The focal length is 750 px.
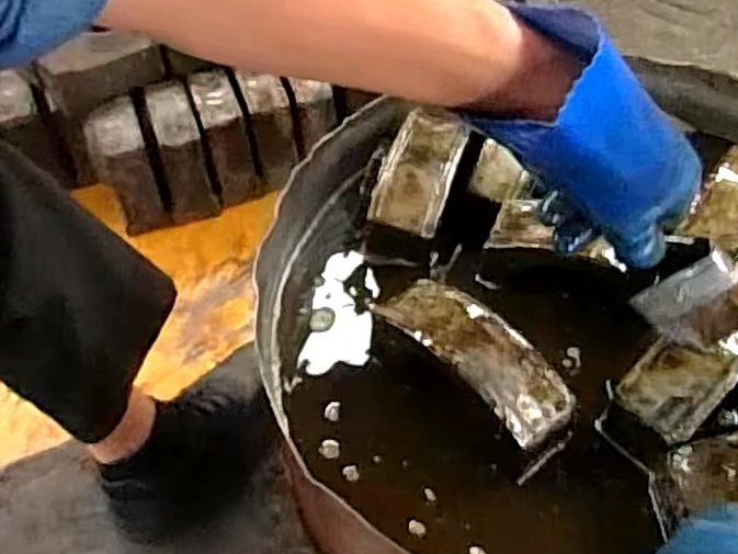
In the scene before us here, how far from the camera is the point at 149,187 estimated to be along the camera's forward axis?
47.16 inches

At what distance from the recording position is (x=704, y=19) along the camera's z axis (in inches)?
66.50

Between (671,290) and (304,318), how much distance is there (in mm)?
306

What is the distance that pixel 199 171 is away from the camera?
1.22 meters

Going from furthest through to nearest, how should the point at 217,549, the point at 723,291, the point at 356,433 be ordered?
1. the point at 217,549
2. the point at 356,433
3. the point at 723,291

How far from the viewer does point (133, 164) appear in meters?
1.17

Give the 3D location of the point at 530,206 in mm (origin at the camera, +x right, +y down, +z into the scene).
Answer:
(140, -61, 639)

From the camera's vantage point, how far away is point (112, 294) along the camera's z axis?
0.74 meters

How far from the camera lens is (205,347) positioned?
1083mm

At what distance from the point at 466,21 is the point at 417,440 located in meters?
0.32

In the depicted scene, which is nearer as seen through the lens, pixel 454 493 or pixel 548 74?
pixel 548 74

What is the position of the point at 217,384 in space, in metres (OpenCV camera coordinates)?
(-0.182, 0.130, 0.919)

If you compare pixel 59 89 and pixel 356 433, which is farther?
pixel 59 89

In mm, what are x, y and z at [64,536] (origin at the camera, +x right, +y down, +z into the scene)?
(-345, 295, 881)

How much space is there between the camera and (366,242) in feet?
2.25

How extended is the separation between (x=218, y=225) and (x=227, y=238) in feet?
0.12

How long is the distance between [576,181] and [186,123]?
0.85 m

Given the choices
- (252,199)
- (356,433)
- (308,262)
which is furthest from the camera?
(252,199)

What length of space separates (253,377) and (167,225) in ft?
1.34

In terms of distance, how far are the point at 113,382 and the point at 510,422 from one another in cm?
41.5

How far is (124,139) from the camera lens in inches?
44.48

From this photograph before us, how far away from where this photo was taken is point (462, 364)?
52.0 centimetres

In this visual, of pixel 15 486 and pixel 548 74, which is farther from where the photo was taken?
pixel 15 486
